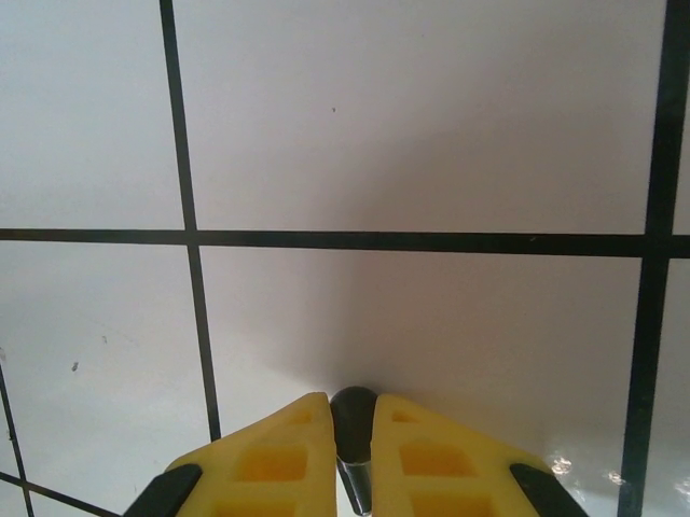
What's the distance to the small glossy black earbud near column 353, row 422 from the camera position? Depth: 9.1 centimetres.
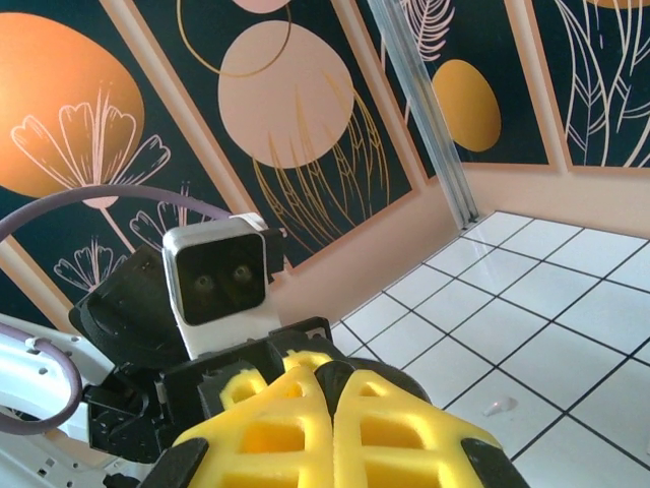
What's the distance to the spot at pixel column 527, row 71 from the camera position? Depth: 59.1 centimetres.
